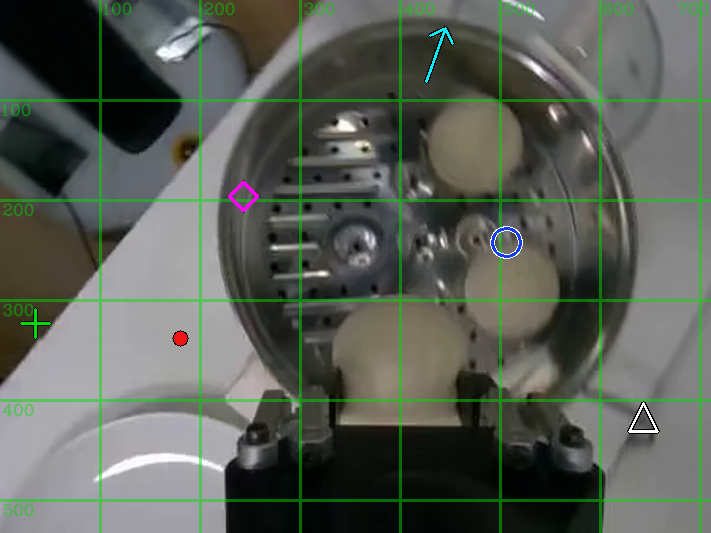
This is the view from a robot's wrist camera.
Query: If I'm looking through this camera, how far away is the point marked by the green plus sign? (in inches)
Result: 48.0 inches.
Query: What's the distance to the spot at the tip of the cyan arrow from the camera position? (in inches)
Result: 13.6 inches.
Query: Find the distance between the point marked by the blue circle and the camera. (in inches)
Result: 15.1 inches.
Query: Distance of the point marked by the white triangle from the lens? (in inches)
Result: 21.3 inches.
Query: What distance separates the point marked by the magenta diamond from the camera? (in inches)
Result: 13.1 inches.
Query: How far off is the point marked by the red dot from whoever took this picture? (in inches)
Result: 20.1 inches.
